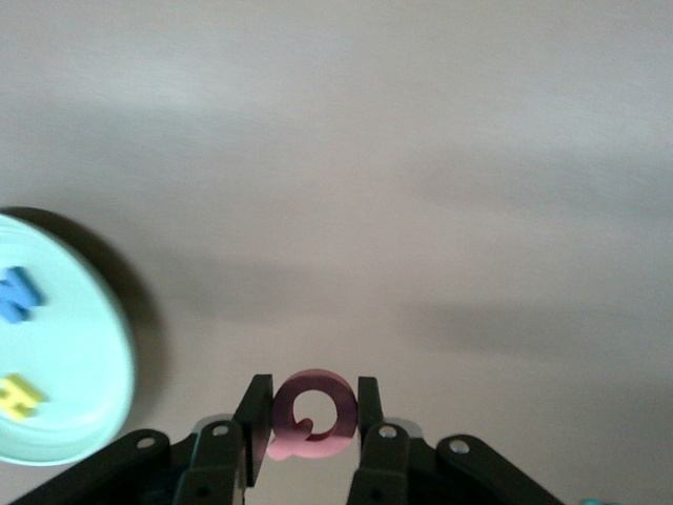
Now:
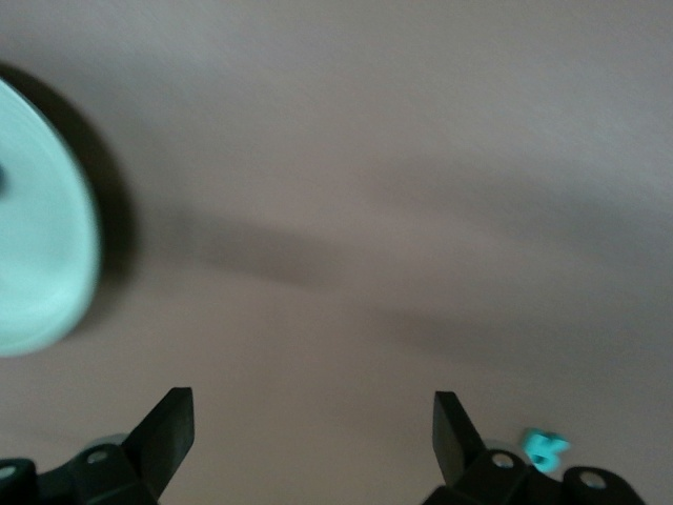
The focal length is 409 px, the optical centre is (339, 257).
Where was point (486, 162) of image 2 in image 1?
[488, 238]
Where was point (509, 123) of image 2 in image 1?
[505, 199]
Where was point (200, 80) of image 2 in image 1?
[205, 200]
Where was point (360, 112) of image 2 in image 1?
[355, 208]
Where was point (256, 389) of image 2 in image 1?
[294, 475]
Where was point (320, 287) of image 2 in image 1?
[342, 374]
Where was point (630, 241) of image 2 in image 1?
[657, 297]
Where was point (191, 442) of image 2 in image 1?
on the gripper
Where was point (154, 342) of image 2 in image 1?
hidden
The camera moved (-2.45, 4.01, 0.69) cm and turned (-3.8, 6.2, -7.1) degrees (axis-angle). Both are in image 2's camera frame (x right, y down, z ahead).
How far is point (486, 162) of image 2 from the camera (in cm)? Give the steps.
In image 1: (488, 238)
Lens distortion: small
Without the rotation = (488, 238) rotated by (3.8, -6.2, 7.1) degrees = (443, 227)
Parallax in y = 227 - 162 = 65 px
Pixels from centre = 227 - 257 = -30 px
Depth = (focal length × move down - pixels from centre × move ahead) / parallax = (409 × 4.01 - (-30) × 0.69) / 65 = (1640.09 - (-20.7)) / 65 = 1660.79 / 65 = 25.6 cm
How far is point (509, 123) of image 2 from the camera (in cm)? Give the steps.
In image 1: (505, 199)
Lens distortion: small
Without the rotation = (505, 199) rotated by (3.8, -6.2, 7.1) degrees = (464, 192)
Parallax in y = 192 - 123 = 69 px
Pixels from centre = 192 - 257 = -65 px
Depth = (focal length × move down - pixels from centre × move ahead) / parallax = (409 × 4.01 - (-65) × 0.69) / 69 = (1640.09 - (-44.85)) / 69 = 1684.94 / 69 = 24.4 cm
